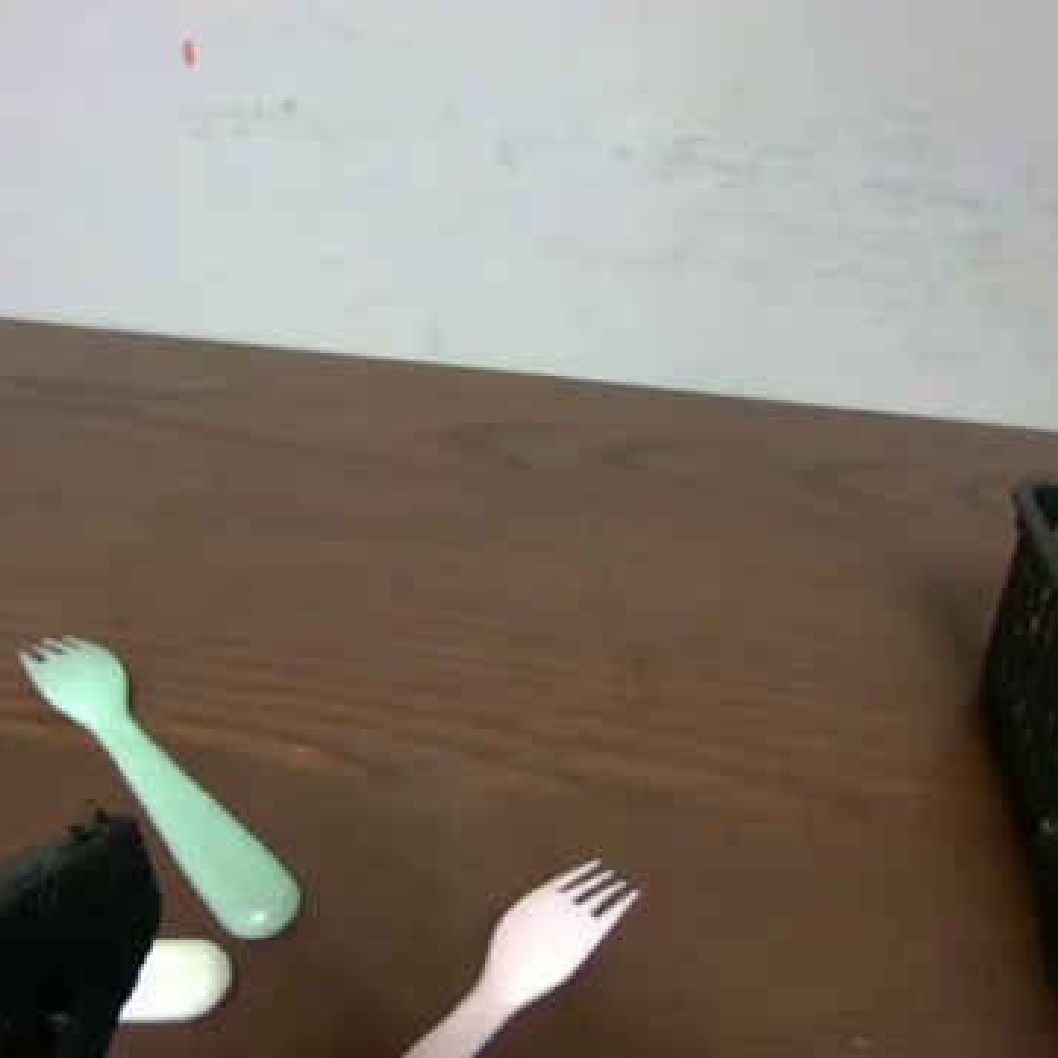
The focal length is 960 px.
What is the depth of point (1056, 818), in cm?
30.6
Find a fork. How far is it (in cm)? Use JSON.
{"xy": [551, 930], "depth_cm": 26.7}
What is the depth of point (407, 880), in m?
0.285
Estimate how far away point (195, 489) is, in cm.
45.3
